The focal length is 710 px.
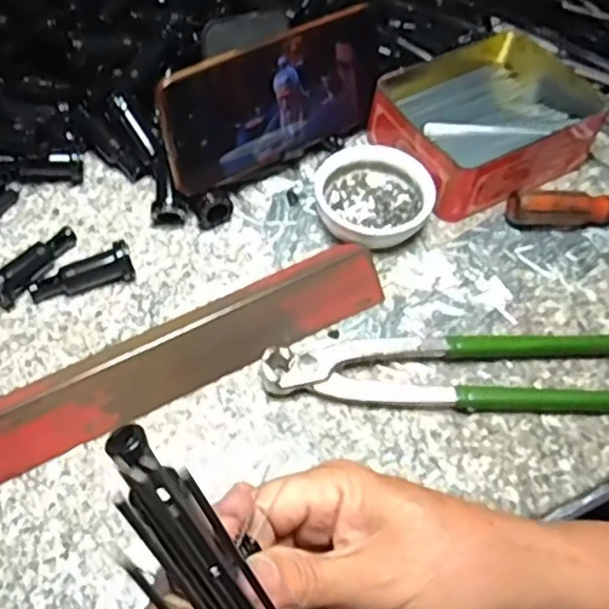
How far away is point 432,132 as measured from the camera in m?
0.511

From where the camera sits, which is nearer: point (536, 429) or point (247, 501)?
point (247, 501)

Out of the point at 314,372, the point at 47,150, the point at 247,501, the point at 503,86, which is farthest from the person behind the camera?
the point at 503,86

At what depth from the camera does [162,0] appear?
493mm

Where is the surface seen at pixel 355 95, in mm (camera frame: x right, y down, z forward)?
(33, -146, 507)

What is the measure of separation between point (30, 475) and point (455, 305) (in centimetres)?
26.5

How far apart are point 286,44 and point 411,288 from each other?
0.173 meters

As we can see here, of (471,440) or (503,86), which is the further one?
(503,86)

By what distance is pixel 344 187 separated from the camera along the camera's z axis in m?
0.488

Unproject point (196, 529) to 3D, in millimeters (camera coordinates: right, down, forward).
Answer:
(-37, 75, 236)

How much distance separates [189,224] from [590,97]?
27.5 centimetres

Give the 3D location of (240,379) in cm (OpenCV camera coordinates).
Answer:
(-3.8, 4.3, 40.9)

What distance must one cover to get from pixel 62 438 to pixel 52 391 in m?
0.027

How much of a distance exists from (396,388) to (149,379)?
139 mm

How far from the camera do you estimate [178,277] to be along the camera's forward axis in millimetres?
448

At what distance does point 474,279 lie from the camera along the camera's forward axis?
463 mm

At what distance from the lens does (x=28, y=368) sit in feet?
1.320

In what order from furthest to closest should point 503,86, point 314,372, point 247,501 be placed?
point 503,86 → point 314,372 → point 247,501

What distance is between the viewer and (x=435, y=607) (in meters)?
0.258

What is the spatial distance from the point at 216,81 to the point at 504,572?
31.1 centimetres

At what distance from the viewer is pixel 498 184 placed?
478 millimetres

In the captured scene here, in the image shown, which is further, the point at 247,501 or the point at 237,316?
the point at 237,316

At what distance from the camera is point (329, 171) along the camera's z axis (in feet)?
1.584
